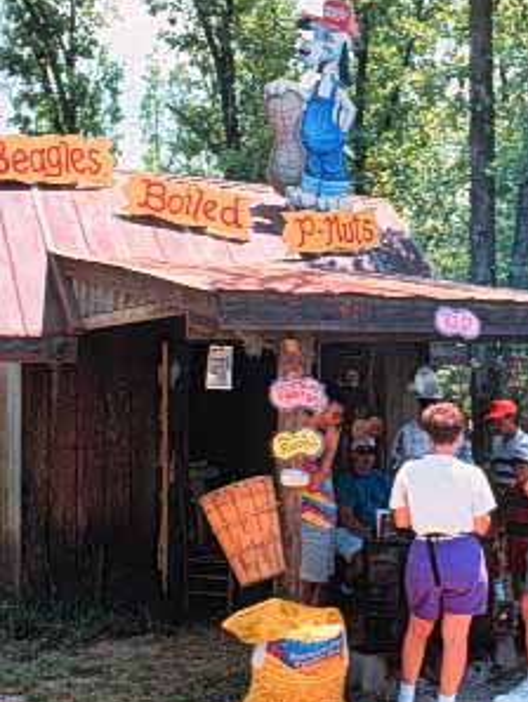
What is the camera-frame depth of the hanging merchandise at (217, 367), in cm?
701.2
